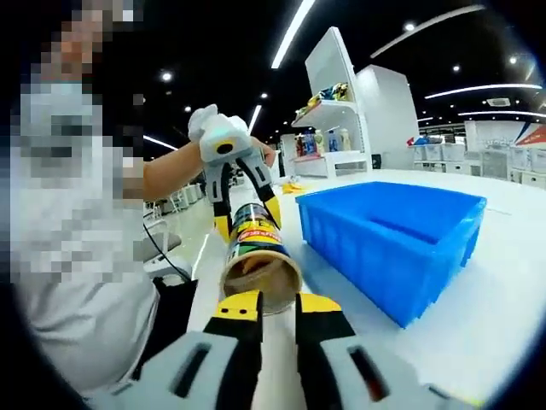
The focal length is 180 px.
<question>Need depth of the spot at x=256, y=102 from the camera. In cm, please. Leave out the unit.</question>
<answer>411.5</answer>
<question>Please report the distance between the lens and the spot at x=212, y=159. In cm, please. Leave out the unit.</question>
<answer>23.2</answer>
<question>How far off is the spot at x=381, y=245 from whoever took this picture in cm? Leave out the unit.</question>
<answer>11.1</answer>
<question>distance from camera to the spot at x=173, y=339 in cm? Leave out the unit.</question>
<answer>15.7</answer>
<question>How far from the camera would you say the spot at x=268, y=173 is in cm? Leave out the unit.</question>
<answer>26.9</answer>
